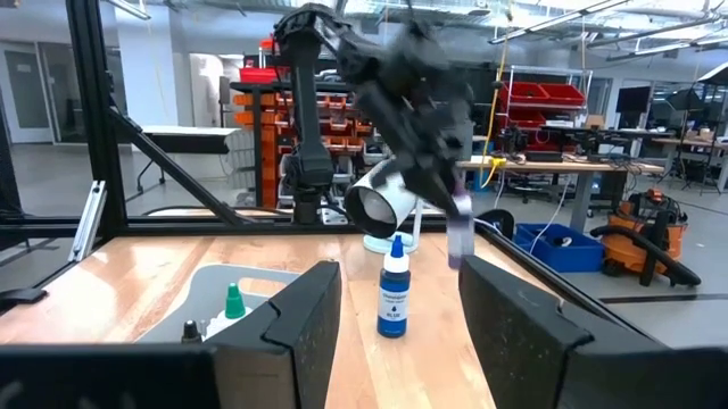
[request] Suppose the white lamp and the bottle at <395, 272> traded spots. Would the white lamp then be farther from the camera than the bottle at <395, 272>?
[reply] no
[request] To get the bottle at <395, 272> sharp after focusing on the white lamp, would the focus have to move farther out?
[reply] no
